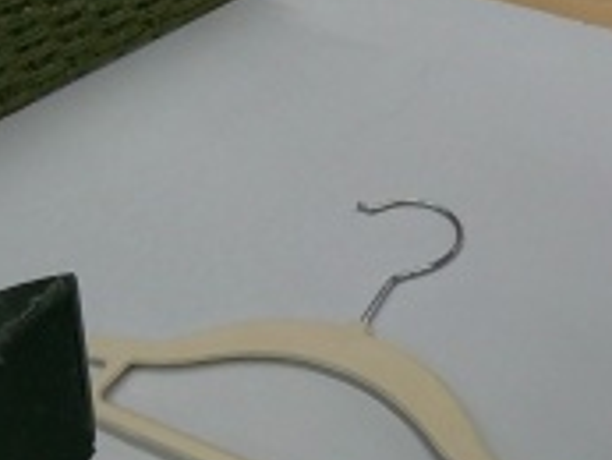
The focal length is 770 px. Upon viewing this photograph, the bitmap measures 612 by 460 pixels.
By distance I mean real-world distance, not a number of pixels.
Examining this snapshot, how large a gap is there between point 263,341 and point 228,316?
0.079 feet

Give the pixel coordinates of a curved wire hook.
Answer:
(458,245)

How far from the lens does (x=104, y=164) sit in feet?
1.311

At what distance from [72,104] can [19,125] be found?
0.101ft

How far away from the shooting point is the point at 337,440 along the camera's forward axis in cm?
25.2

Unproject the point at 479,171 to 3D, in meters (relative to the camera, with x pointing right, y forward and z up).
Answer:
(0.081, 0.351, 0.027)

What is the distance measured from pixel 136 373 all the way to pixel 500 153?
19.2 cm

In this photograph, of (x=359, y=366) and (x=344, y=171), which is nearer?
(x=359, y=366)

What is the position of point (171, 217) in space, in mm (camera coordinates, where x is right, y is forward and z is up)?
(-60, 358, 5)

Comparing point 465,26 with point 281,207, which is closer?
point 281,207

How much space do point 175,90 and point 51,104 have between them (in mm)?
71

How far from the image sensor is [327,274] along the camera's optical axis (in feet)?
1.031

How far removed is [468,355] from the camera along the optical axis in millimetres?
271

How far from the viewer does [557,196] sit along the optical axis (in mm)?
330

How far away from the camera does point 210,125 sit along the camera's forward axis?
1.357 ft

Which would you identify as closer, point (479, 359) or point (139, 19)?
point (479, 359)

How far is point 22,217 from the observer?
1.227 feet

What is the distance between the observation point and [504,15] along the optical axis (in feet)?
1.524
